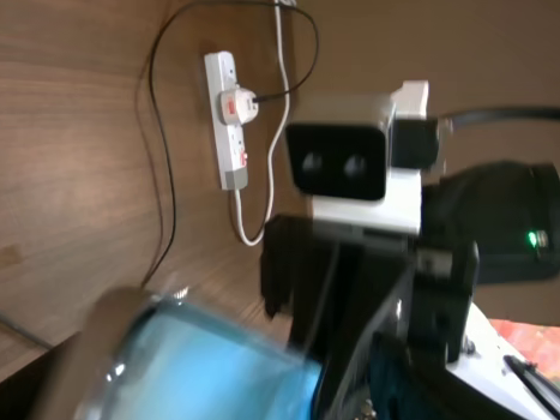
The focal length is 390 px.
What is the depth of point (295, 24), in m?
0.863
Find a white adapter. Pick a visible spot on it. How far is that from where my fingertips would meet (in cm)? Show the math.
Where the fingertips would meet: at (233, 350), depth ≈ 9.5 cm
White adapter: at (232, 105), depth ≈ 53.7 cm
Forward = object depth − fingertip depth = 53.7 − 9.5 = 44.2 cm
Right of the fingertips ≈ -0.6 cm
Down from the fingertips ≈ -18.2 cm
Straight-line distance = √(forward² + right² + down²) = √(44.2² + (-0.6)² + (-18.2)²) = 47.8 cm
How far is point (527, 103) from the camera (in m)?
0.742
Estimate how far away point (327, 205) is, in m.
0.184
